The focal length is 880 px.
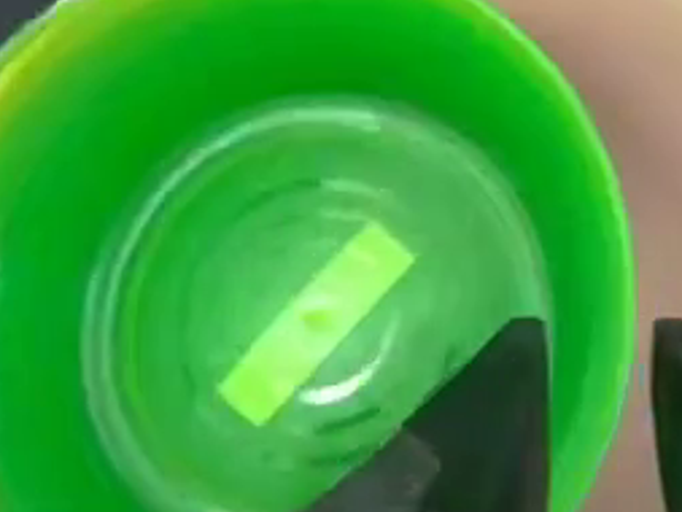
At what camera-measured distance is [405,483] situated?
67 millimetres

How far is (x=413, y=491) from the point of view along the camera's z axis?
0.065 m

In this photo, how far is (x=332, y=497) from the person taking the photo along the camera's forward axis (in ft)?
0.219

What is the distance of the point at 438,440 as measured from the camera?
74 mm
